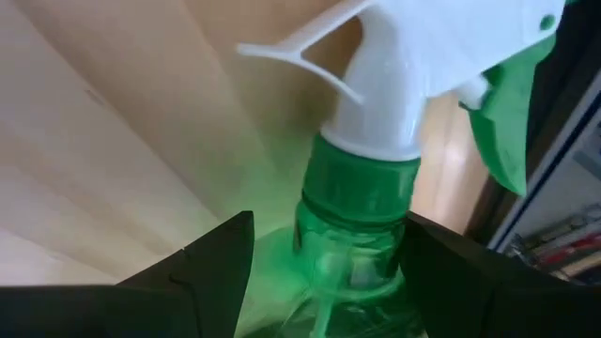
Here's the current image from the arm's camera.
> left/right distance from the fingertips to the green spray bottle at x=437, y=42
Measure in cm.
right by 1.9 cm
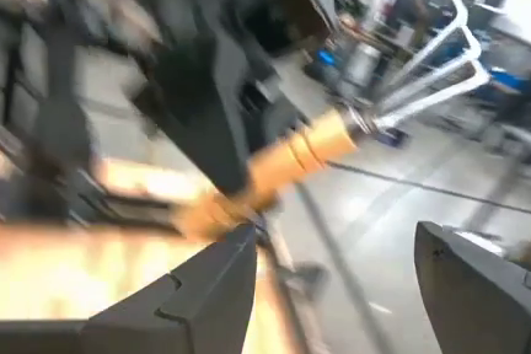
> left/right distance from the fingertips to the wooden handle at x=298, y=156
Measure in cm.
left by 1.2 cm
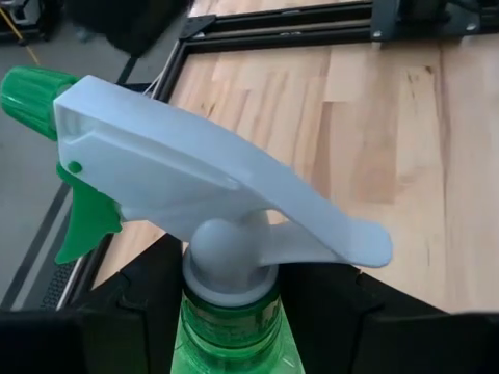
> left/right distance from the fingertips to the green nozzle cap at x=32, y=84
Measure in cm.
left by 4.7 cm
